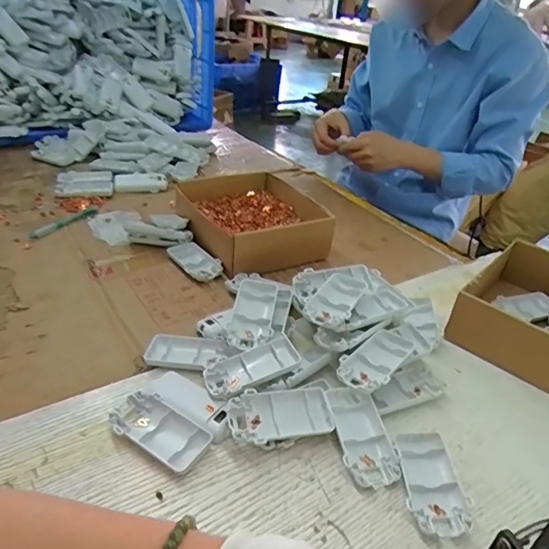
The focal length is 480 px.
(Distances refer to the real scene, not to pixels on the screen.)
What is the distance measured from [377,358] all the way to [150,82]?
95.0 centimetres

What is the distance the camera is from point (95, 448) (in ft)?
1.39

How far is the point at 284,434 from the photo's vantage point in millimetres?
427

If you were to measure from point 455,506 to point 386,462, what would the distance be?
0.06 meters

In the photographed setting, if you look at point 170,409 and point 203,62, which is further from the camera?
point 203,62

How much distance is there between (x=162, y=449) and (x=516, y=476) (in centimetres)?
31.8

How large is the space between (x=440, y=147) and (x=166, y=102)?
2.177ft

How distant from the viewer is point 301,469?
0.42 metres

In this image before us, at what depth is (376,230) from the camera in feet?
2.77

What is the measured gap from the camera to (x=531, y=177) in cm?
204.7

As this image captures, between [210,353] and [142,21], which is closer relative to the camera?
[210,353]

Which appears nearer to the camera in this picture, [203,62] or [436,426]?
[436,426]

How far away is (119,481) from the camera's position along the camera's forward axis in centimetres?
40.1

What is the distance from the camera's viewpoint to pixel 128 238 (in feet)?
2.37

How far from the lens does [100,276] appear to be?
64.9 centimetres

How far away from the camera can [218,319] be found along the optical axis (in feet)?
1.82

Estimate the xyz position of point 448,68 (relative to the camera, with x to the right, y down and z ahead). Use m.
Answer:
(0.359, -0.426, 0.989)

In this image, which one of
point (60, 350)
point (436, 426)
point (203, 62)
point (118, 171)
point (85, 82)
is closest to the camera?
point (436, 426)

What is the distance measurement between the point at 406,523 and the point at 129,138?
89.2 centimetres

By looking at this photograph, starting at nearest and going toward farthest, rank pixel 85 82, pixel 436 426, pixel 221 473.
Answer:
pixel 221 473 → pixel 436 426 → pixel 85 82

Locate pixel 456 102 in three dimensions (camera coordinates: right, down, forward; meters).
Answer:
(0.381, -0.361, 1.004)

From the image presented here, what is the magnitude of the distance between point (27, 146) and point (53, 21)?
0.977 feet

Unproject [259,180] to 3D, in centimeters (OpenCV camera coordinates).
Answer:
(-2.7, -16.9, 85.7)
